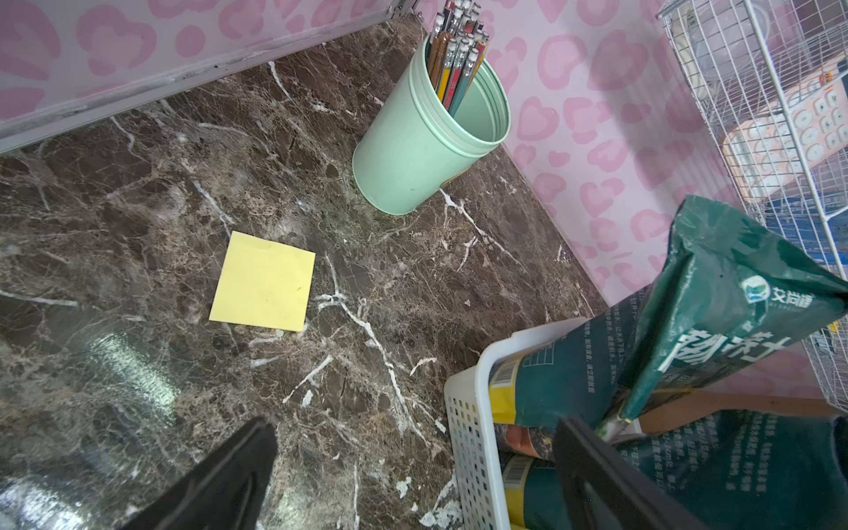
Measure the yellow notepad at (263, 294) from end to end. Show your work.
Physical size: about 7.6 cm
Opposite edges: (255, 326), (277, 243)
Size in the image = sqrt((277 - 255)^2 + (326 - 243)^2) = 86 px
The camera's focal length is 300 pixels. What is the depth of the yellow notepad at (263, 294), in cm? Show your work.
Depth = focal length * physical size / size in the image = 300 * 7.6 / 86 = 26.5 cm
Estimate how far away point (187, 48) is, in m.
0.308
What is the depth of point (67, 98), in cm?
26.3
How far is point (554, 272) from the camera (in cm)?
55.5
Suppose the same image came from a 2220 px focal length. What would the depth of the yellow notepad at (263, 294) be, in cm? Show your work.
Depth = focal length * physical size / size in the image = 2220 * 7.6 / 86 = 196.2 cm
